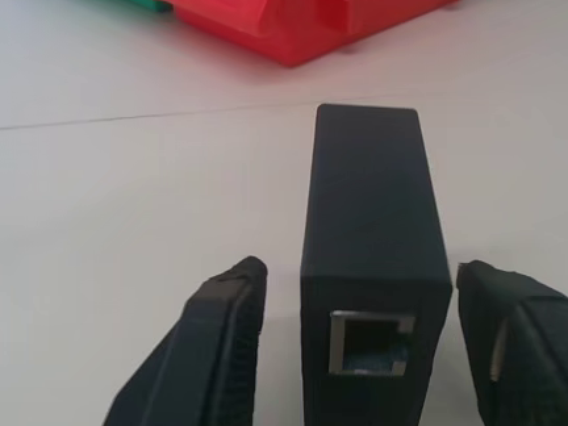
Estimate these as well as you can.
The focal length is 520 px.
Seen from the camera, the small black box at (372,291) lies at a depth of 0.08 meters.
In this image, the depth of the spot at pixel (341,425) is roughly 0.10 meters.
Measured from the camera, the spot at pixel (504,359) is 0.08 meters away.
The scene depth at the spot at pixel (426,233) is 0.08 meters.
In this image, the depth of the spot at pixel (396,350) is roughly 0.08 meters.
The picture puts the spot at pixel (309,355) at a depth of 0.09 meters.
